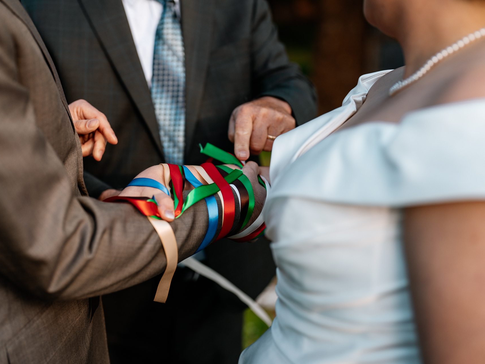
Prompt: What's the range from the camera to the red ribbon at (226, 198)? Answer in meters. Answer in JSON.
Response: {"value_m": 0.733}

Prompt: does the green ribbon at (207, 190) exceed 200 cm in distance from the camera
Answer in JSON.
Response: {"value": false}

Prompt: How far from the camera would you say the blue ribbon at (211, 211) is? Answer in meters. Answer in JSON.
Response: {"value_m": 0.718}

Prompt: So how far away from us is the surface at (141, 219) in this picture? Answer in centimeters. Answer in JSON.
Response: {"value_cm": 66.1}

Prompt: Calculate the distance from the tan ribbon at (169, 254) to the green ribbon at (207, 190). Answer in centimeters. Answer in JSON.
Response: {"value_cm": 11.1}

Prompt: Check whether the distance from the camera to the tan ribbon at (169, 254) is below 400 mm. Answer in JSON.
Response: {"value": false}

